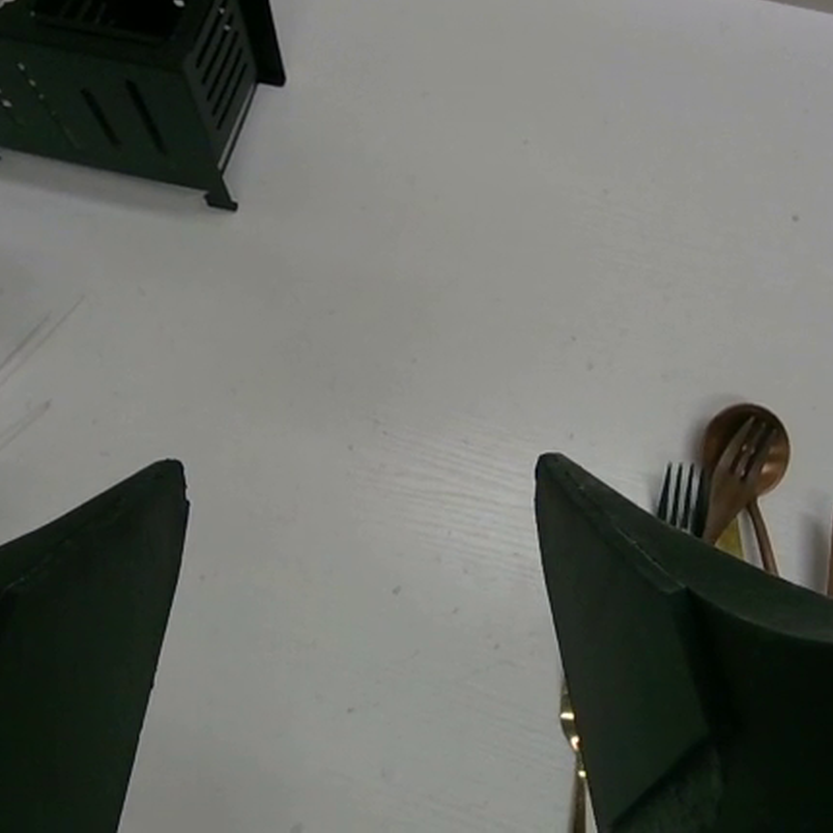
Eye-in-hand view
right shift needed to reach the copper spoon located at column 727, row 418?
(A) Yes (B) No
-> (A)
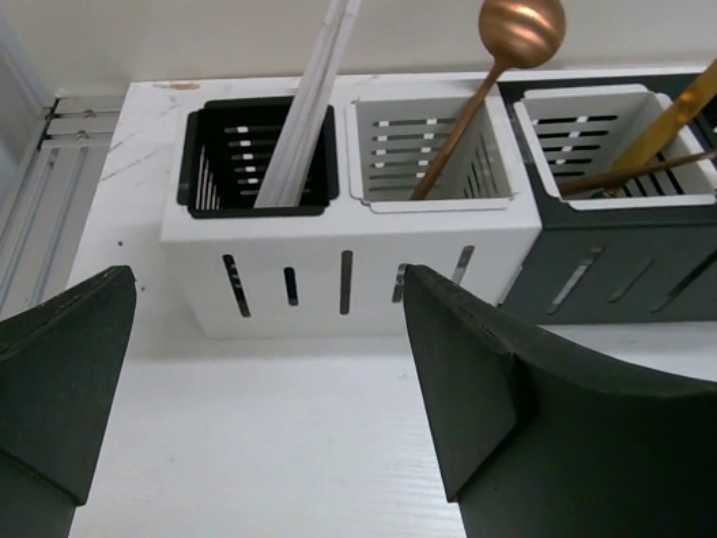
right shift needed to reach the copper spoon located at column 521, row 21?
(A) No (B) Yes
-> (B)
